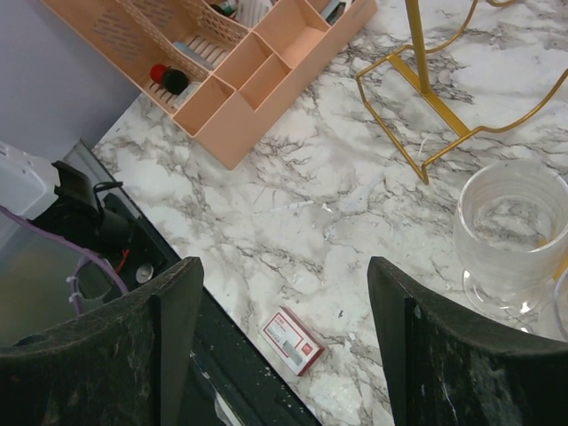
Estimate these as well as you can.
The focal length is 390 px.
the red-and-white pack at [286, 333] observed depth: 41.2cm
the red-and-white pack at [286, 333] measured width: 4.1cm
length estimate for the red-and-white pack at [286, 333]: 6.7cm
